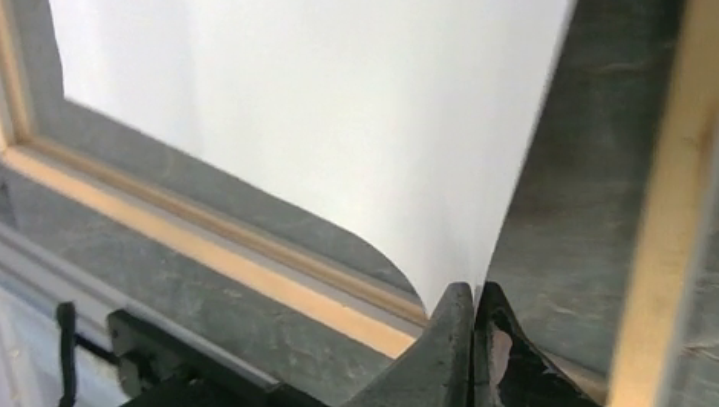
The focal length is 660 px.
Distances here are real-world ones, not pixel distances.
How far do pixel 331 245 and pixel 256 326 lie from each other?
0.302ft

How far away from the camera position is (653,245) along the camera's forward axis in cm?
18.4

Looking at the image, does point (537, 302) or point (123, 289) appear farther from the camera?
point (123, 289)

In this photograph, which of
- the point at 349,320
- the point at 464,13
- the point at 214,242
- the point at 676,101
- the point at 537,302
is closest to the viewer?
the point at 676,101

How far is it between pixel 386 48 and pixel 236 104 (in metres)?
0.10

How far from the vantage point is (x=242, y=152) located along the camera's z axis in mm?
329

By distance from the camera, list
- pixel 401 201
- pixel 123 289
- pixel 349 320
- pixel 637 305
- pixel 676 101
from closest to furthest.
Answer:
1. pixel 676 101
2. pixel 637 305
3. pixel 401 201
4. pixel 349 320
5. pixel 123 289

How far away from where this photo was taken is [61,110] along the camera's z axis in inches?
17.19

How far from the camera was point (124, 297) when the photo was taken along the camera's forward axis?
0.47m

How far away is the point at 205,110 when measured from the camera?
337 mm

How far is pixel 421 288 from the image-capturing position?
0.28 meters

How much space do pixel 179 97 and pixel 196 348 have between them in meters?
0.16

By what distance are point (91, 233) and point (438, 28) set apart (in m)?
0.32

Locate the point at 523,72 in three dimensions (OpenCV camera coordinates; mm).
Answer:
(55, -43, 214)

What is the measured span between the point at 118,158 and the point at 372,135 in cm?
20.0

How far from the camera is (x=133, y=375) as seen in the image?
0.47 metres

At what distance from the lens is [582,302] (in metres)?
0.23

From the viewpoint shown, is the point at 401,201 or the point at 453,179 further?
the point at 401,201

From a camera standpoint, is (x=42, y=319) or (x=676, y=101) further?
(x=42, y=319)

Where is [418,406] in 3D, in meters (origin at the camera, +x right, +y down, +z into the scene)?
(0.007, 0.025, 0.081)

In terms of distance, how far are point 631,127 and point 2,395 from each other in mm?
662

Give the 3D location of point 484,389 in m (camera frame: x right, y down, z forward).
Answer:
(0.017, 0.025, 0.086)

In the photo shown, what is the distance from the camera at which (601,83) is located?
0.20 m
